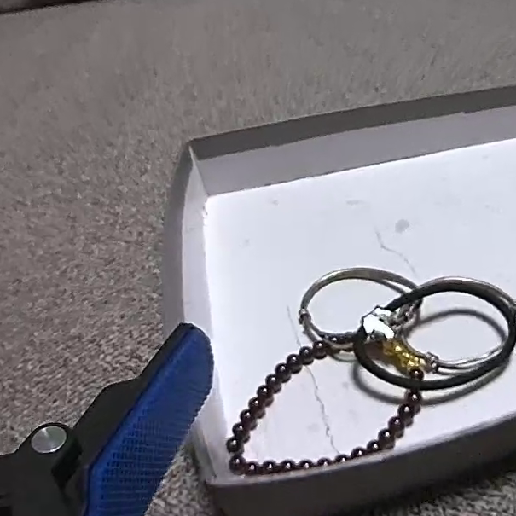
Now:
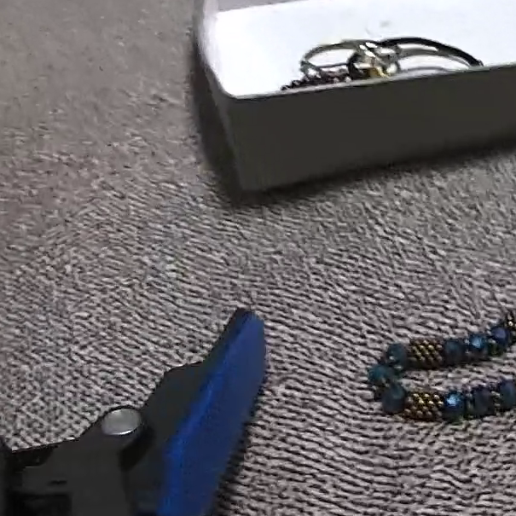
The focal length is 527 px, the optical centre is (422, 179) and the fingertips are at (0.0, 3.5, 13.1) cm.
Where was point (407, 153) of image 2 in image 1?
[428, 487]
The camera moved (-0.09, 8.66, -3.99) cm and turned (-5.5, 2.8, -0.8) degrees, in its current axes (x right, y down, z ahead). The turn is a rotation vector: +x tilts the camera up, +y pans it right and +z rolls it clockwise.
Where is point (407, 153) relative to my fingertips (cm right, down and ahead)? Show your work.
Match in image 1: (428, 487)
Lens distortion: too large to triangulate
Estimated depth ≈ 18.6 cm
Right of the camera = (x − centre x) × depth / focal length = (407 − 422) × 18.6 / 527 = -0.5 cm
Down from the camera = (y − centre y) × depth / focal length = (153 − 179) × 18.6 / 527 = -0.9 cm
Offset = (right, down, depth) − fingertips = (-0.5, -0.9, 18.6) − (0.0, 3.5, 13.1) = (-0.5, -4.4, 5.5) cm
Between the fingers? no
